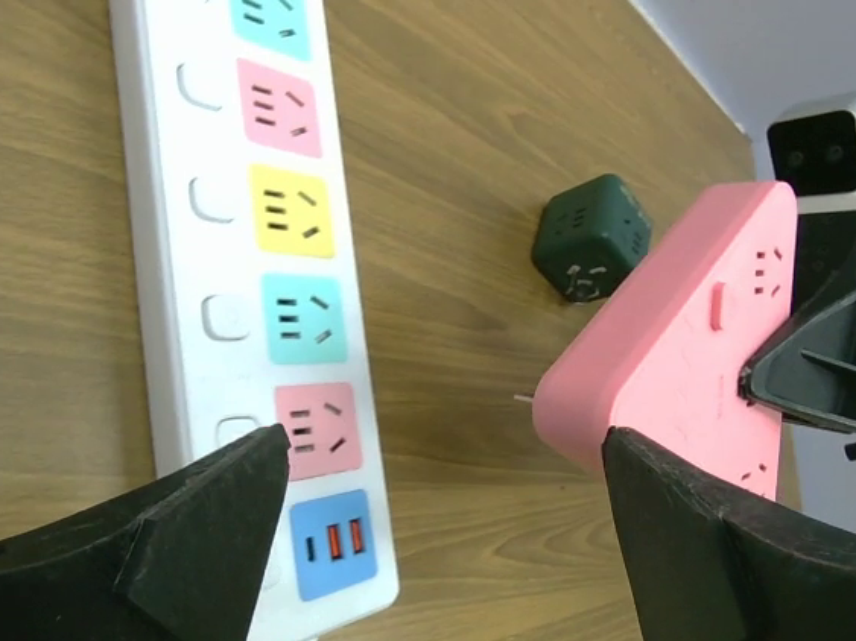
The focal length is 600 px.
1. If a spotlight crossed the photo starting at the left edge, would it light the pink socket block seen at (277, 99) after or before lighting the centre?
Before
2. Suppose a camera move to centre the power strip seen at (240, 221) is too small. Which side of centre will the power strip still be on, left or right?
Left
3. If you covered the half of the photo that doesn't show the power strip, which half would stay visible, left or right?
Left
